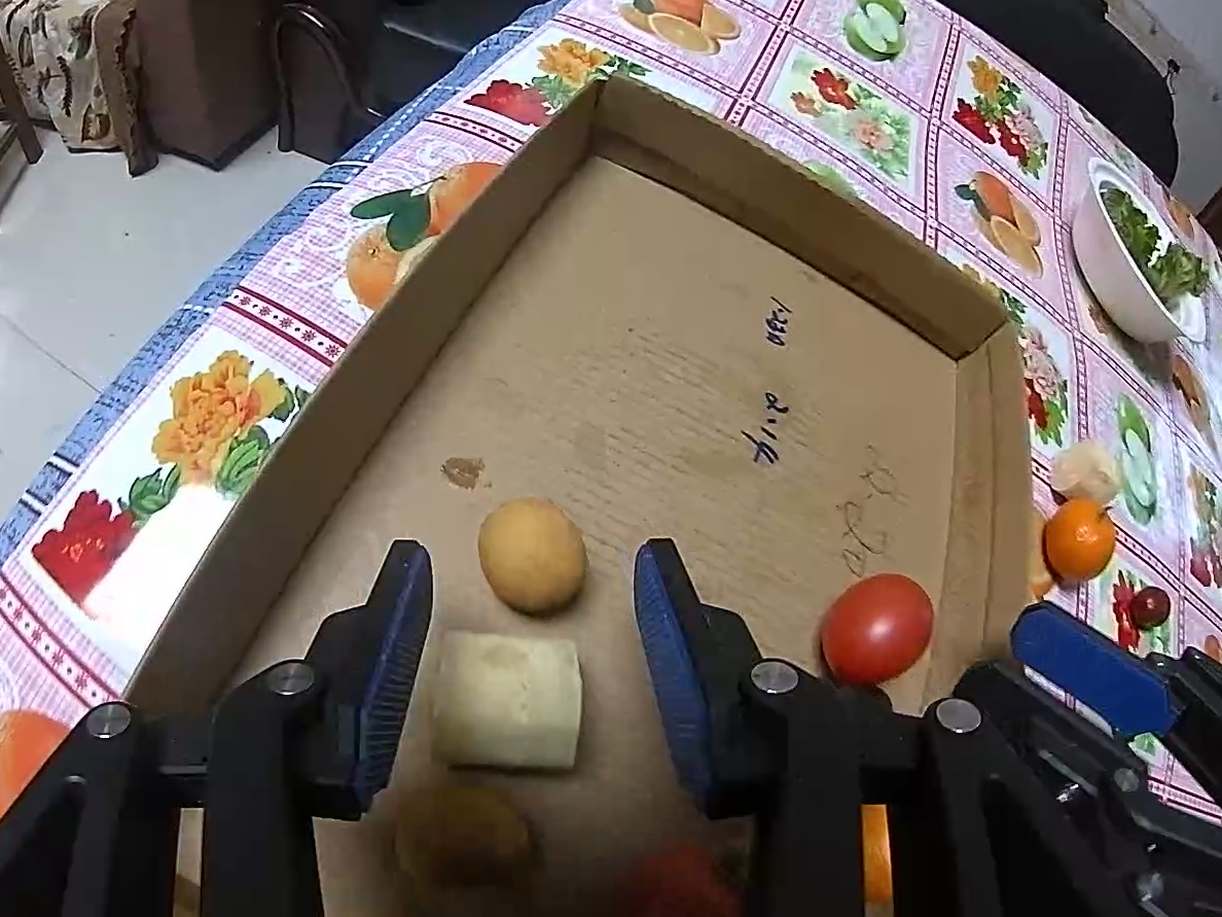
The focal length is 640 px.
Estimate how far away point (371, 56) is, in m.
1.04
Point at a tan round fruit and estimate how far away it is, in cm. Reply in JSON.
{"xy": [531, 554], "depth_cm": 14.6}
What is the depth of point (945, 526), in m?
0.20
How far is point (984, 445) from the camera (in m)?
0.20
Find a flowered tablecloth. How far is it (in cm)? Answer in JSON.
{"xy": [852, 98], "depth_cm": 33.9}
